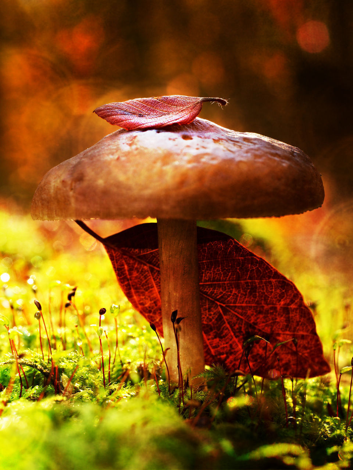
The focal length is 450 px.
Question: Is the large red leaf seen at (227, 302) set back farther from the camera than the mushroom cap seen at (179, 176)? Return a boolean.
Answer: True

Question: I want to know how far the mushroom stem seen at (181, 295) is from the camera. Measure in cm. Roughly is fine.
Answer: Around 13 cm.

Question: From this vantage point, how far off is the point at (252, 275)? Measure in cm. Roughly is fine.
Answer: Estimated at 14 cm.

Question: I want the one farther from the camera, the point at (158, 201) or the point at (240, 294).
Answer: Looks like the point at (240, 294).

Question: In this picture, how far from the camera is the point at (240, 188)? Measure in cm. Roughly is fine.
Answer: Depth: 10 cm.

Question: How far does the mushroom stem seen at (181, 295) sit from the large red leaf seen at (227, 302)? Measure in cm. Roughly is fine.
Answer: Estimated: 2 cm.

